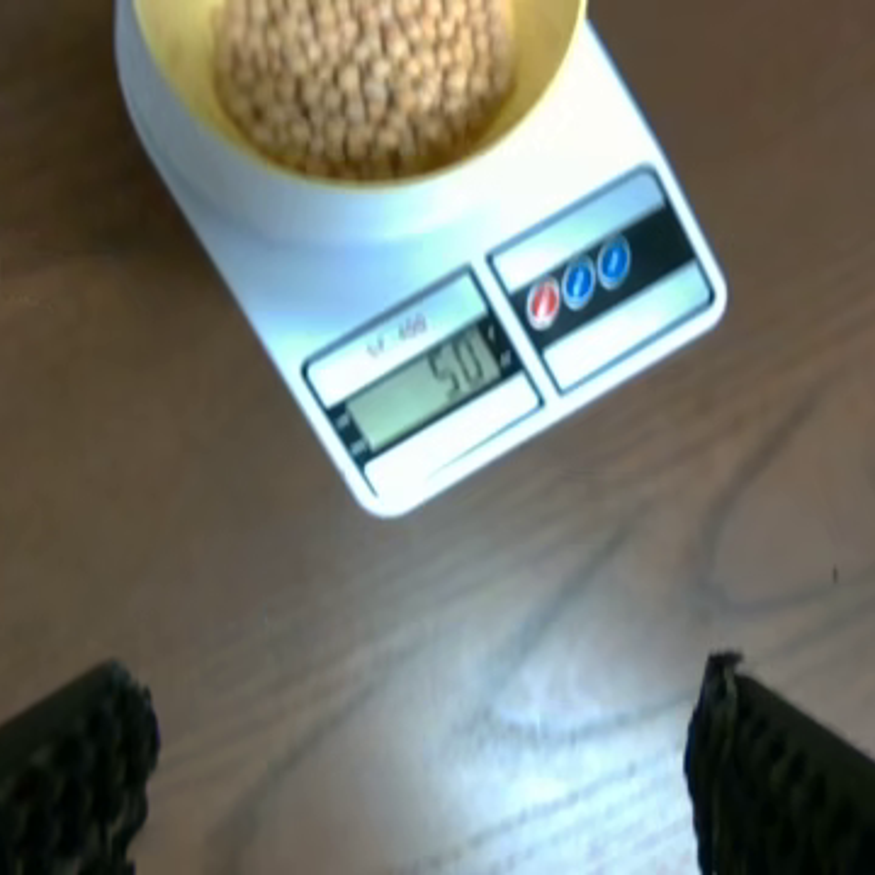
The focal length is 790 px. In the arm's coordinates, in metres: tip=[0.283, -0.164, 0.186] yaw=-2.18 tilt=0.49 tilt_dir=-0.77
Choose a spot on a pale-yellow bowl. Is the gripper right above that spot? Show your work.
Pale-yellow bowl: at (188, 37)
Spot straight below the gripper: (380, 544)
Offset right in the picture ≈ -0.056 m
Offset up in the picture ≈ 0.149 m
Picture right, in the arm's axes = (cos(yaw), sin(yaw)) = (cos(-2.18), sin(-2.18)) = (-0.572, -0.820)
Picture up, in the arm's axes = (-sin(yaw), cos(yaw)) = (0.820, -0.572)
Move = offset right × picture right + offset up × picture up = -0.056 × (-0.572, -0.820) + 0.149 × (0.820, -0.572) = (0.154, -0.039) m
Target = tip + move = (0.283, -0.164) + (0.154, -0.039) = (0.437, -0.203) m
Length of the move = √(0.154² + (-0.039)²) = 0.159 m
Lined up (within 0.02 m)? 0.159 ≥ 0.02, so no
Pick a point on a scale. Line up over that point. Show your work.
Scale: at (453, 331)
Spot straight below the gripper: (380, 544)
Offset right in the picture ≈ 0.023 m
Offset up in the picture ≈ 0.075 m
Picture right, in the arm's axes = (cos(yaw), sin(yaw)) = (cos(-2.18), sin(-2.18)) = (-0.572, -0.820)
Picture up, in the arm's axes = (-sin(yaw), cos(yaw)) = (0.820, -0.572)
Move = offset right × picture right + offset up × picture up = 0.023 × (-0.572, -0.820) + 0.075 × (0.820, -0.572) = (0.048, -0.062) m
Target = tip + move = (0.283, -0.164) + (0.048, -0.062) = (0.331, -0.226) m
Length of the move = √(0.048² + (-0.062)²) = 0.078 m
Lined up before moving (within 0.02 m)? 0.078 ≥ 0.02, so no
